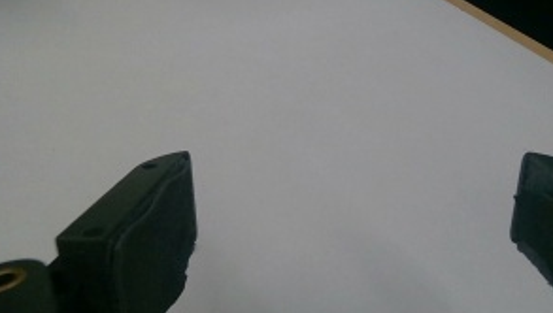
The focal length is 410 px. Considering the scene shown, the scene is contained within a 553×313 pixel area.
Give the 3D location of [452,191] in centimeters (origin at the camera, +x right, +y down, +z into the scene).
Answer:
(9.3, 1.9, 20.9)

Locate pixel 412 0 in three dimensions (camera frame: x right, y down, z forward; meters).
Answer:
(0.137, -0.157, 0.396)

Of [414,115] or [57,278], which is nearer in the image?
[57,278]

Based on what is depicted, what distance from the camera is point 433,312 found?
0.158 m

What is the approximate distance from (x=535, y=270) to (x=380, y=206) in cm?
7.8

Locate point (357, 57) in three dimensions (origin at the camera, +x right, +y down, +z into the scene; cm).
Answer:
(5.9, -7.2, 29.3)

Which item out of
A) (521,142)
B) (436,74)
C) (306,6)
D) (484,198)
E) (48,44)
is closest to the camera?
(484,198)

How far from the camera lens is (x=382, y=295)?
160 mm

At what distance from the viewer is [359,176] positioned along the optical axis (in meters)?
0.205

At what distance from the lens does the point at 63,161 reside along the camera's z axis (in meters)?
0.180

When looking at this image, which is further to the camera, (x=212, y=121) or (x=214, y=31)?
(x=214, y=31)

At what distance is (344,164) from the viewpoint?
0.687 ft

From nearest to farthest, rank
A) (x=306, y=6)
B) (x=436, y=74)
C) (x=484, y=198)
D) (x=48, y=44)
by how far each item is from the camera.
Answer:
1. (x=484, y=198)
2. (x=48, y=44)
3. (x=436, y=74)
4. (x=306, y=6)

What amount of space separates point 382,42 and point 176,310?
0.832 feet

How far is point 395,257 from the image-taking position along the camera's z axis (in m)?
0.174

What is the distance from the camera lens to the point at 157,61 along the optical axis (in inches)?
9.55

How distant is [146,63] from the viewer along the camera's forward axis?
240 millimetres

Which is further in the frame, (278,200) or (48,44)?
(48,44)

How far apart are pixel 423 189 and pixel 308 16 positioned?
0.600 ft

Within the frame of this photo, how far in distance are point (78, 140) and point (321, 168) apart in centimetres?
11.1

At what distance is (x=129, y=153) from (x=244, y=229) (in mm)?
63

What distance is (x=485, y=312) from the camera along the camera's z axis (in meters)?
0.162

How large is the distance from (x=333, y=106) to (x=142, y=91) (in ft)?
0.348
